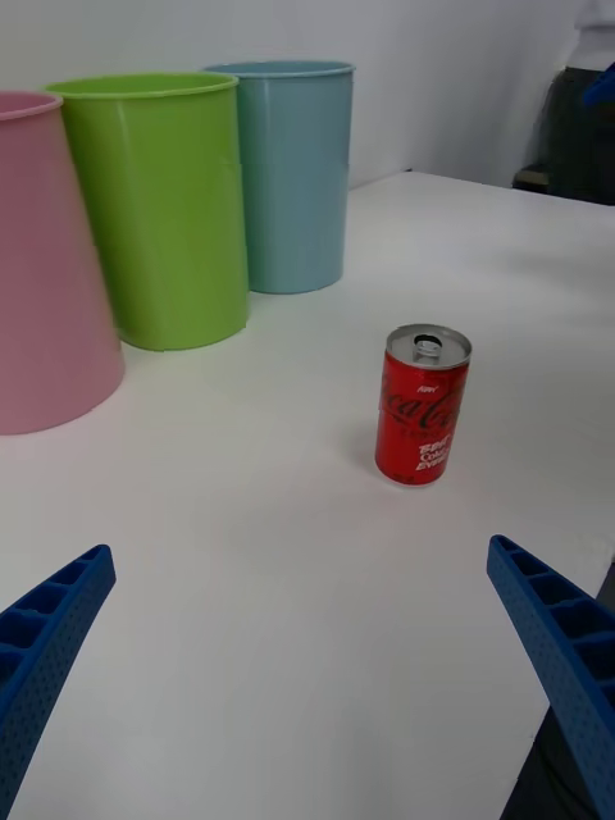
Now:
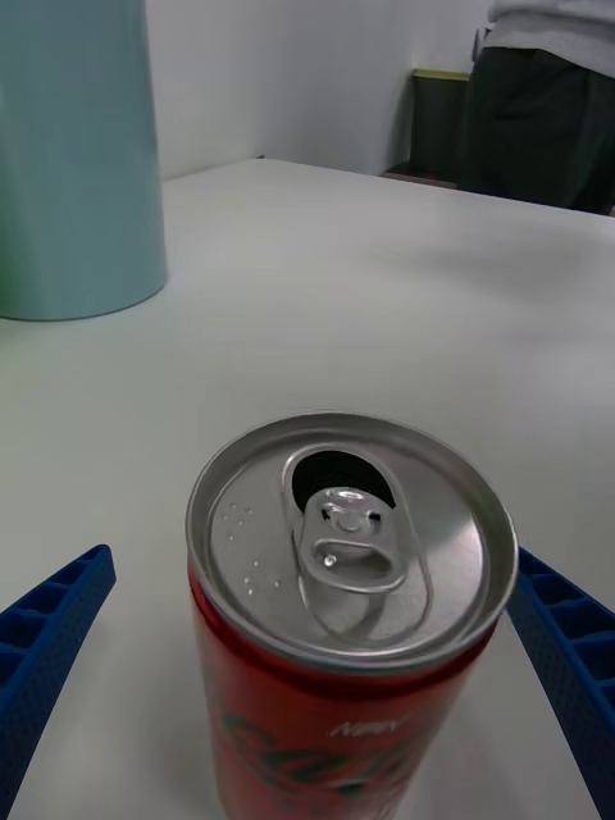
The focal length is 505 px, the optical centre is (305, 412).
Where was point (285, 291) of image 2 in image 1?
[418, 281]
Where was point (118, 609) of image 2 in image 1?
[333, 416]
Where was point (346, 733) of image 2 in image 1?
[421, 391]
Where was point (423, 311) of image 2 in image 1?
[510, 297]
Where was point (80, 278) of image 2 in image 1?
[299, 270]
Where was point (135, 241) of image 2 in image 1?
[330, 249]
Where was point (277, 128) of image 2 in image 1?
[424, 144]
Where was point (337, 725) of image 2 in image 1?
[419, 387]
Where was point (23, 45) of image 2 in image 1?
[294, 154]
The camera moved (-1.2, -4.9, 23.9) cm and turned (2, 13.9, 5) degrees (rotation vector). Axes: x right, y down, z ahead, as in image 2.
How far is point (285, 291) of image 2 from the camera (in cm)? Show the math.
Match in image 1: (418, 281)
Lens distortion: small
With the camera's turn undone = (418, 281) rotated by (-2, -13.9, -5) degrees = (283, 298)
Parallax in y = 298 − 291 = 7 px, too small to triangulate
Estimated depth ≈ 40.7 cm
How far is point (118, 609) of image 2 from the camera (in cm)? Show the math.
Match in image 1: (333, 416)
Lens distortion: small
With the camera's turn undone = (333, 416) rotated by (-2, -13.9, -5) degrees = (210, 437)
Parallax in y = 437 − 609 = -172 px
Pixels from centre = 437 − 412 = 25 px
Depth = (focal length × move down − pixels from centre × move ahead) / parallax = (505 × (-4.9) − 25 × 23.9) / (-172) = (-2474.5 − 597.5) / (-172) = -3072 / (-172) = 17.9 cm
